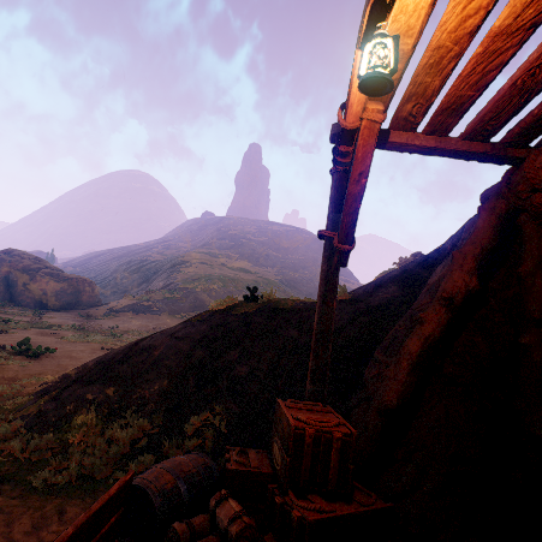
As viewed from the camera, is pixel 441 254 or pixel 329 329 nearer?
pixel 329 329

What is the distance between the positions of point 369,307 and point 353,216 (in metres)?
3.57

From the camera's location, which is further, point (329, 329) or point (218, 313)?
point (218, 313)

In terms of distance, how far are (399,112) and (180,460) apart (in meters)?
4.58

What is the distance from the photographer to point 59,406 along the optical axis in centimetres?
705

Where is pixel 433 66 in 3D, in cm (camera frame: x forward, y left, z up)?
(331, -150, 189)

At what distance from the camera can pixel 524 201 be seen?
4602mm

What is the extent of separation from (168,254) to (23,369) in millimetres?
61542

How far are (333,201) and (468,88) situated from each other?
2.05m

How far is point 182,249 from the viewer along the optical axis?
76.6 meters

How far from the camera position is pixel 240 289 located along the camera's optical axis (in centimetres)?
4622

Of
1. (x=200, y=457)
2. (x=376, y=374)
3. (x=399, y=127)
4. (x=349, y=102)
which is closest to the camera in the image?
(x=349, y=102)

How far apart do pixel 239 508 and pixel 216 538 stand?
0.28 meters

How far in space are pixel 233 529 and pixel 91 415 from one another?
13.6ft

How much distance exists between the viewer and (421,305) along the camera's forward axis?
5485mm

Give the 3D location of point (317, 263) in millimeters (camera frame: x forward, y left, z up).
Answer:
(77096, -9512, 1889)

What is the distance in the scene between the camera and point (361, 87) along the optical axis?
245 centimetres

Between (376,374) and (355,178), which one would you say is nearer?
(355,178)

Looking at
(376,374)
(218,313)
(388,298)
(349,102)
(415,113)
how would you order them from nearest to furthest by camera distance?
(349,102)
(415,113)
(376,374)
(388,298)
(218,313)

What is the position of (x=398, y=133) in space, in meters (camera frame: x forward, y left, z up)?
(4.53, -1.58, 1.70)

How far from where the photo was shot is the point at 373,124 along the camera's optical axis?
149 inches

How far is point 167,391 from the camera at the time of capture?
22.4 ft

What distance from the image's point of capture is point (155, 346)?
7.84 m
